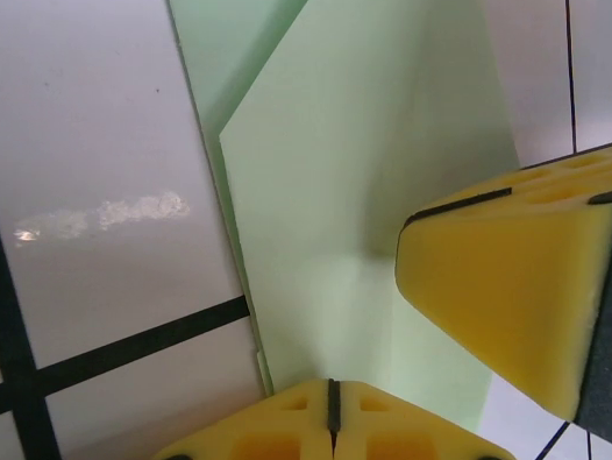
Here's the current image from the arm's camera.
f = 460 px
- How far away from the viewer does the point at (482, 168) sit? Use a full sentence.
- The z-distance from the camera to the point at (482, 168) is 13.7 centimeters.
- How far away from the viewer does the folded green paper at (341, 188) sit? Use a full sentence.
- The z-distance from the camera to the folded green paper at (341, 188) is 9.9 centimeters.
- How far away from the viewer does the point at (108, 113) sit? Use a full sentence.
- The z-distance from the camera to the point at (108, 113) is 6.9 centimeters.
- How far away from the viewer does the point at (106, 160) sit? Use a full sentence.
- The z-distance from the camera to the point at (106, 160) is 6.9 centimeters.
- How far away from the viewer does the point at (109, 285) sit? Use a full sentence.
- The z-distance from the camera to the point at (109, 285) is 6.9 centimeters.
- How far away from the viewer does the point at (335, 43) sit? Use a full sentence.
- The z-distance from the camera to the point at (335, 43) is 9.7 centimeters.
